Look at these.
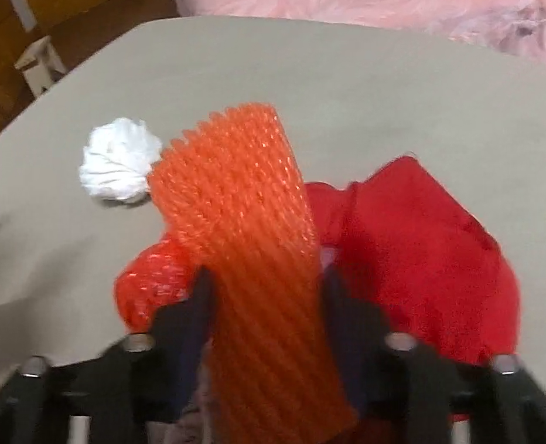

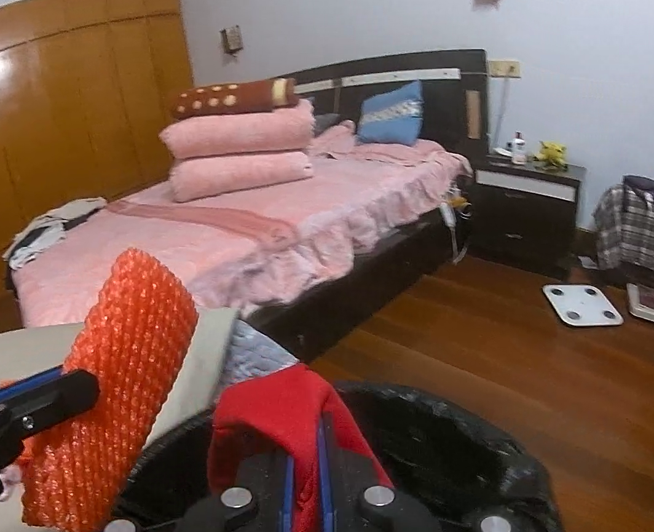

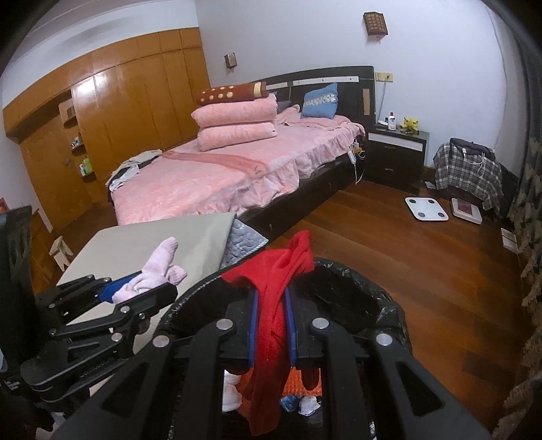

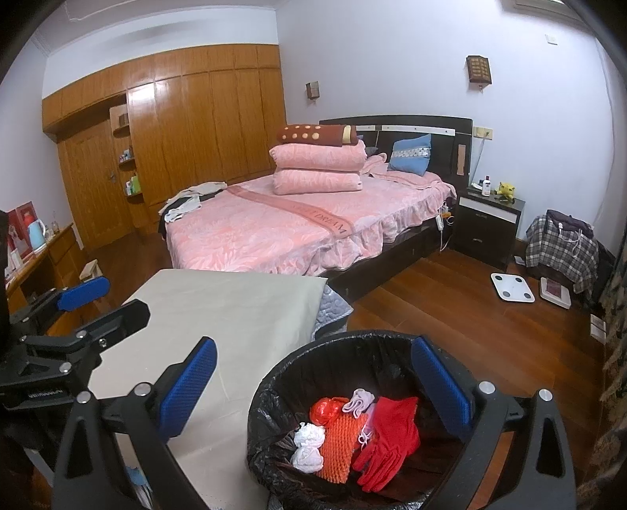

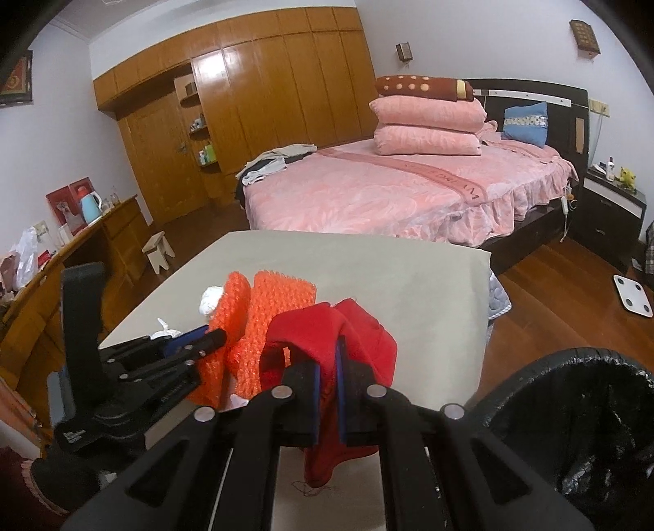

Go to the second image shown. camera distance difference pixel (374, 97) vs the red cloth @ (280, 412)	192.9 centimeters
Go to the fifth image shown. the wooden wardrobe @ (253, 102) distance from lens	239.5 centimeters
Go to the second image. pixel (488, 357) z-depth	109.4 centimeters
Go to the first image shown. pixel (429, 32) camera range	45.1 centimeters
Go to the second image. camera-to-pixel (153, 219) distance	132.5 centimeters
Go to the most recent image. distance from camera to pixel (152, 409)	10.4 centimeters
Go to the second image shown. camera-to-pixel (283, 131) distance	140.3 centimeters
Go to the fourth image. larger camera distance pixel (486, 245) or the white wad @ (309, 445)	pixel (486, 245)
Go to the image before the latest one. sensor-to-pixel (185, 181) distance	289.9 centimeters
